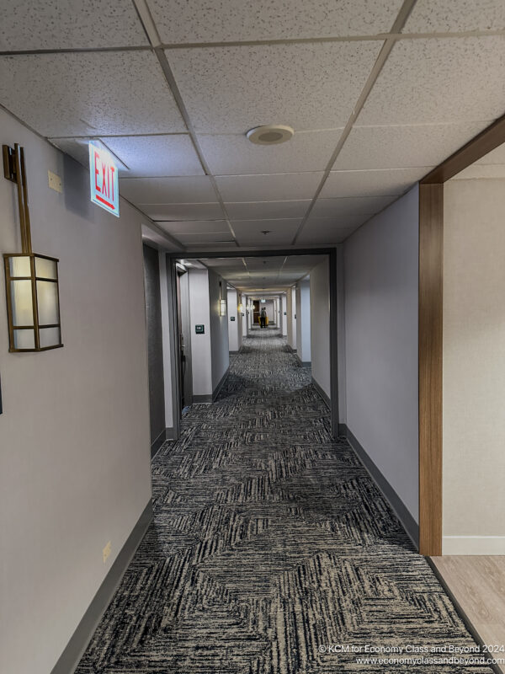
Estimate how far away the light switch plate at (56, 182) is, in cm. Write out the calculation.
Endpoints: (48, 170), (61, 193)
Physical size ~ 10.1 cm
Apparent size = sqrt((61 - 48)**2 + (193 - 170)**2) = 26 px
Focal length ~ 400 px
Depth = focal length * physical size / apparent size = 400 * 10.1 / 26 = 155.4 cm
